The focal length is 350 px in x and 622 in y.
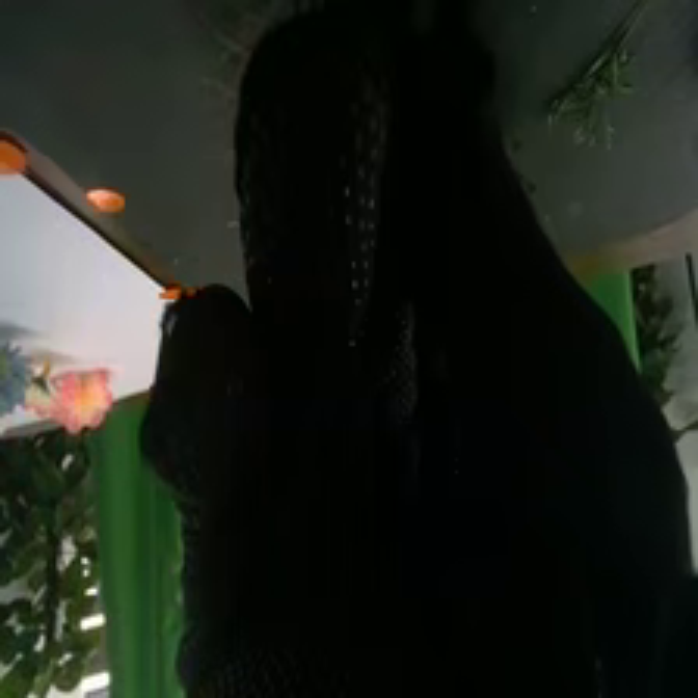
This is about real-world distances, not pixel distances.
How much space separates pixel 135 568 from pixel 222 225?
137.7 cm

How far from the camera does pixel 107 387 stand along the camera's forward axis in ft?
1.005

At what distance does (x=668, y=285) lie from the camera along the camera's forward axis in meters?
2.430

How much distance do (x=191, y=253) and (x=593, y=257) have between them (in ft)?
1.327

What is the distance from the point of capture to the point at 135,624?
1229mm

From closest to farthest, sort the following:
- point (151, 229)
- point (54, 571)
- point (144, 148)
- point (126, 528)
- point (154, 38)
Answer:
point (154, 38) → point (144, 148) → point (151, 229) → point (126, 528) → point (54, 571)

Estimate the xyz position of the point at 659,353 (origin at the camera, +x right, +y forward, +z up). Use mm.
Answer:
(2213, 2519, -28)

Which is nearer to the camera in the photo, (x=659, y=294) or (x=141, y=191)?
(x=141, y=191)

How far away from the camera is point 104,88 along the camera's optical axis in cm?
9.6

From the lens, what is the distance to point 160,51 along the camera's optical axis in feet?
0.300

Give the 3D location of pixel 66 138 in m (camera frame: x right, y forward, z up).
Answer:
(-0.088, 0.107, 0.036)

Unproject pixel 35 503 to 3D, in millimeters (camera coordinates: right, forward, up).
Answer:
(-2169, 2393, -603)

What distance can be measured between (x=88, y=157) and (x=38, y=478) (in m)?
3.157

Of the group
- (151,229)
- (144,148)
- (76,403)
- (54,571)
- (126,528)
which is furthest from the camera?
(54,571)

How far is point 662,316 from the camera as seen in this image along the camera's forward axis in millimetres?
2487

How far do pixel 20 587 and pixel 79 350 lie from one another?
9.864ft

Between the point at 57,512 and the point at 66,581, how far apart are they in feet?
0.905

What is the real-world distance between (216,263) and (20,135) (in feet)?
0.318

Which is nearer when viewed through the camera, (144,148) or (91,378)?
(144,148)

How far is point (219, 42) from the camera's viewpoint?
3.64 inches

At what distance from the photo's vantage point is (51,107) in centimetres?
9.8

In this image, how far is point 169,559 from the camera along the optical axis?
1.280 m

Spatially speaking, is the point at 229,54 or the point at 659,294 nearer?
the point at 229,54
